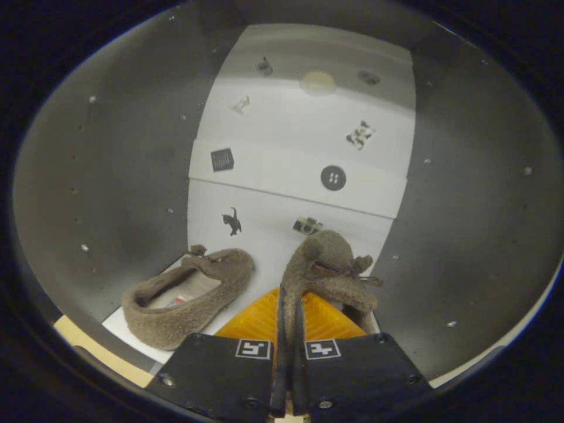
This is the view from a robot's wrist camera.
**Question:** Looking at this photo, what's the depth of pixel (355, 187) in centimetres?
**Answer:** 27cm

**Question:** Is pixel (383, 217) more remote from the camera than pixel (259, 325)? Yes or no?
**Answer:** yes

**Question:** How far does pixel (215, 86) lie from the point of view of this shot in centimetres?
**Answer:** 26cm

